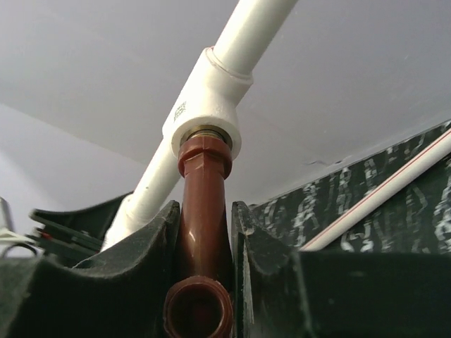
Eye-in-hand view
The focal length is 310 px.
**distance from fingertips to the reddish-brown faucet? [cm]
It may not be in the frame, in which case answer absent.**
3.0

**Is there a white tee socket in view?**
yes

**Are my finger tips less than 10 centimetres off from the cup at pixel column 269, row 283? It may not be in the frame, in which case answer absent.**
absent

